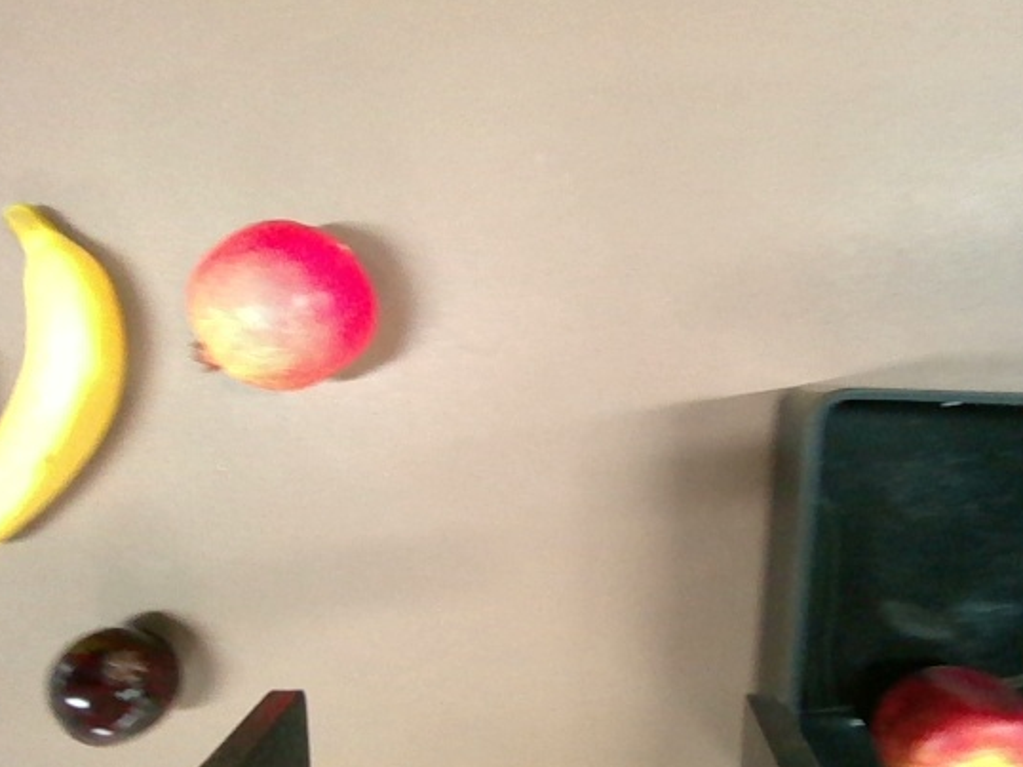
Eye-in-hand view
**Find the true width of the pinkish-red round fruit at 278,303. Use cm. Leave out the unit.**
7.8

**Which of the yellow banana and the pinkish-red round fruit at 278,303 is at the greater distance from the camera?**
yellow banana

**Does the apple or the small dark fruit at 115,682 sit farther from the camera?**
small dark fruit

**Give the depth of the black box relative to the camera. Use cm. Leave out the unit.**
36.8

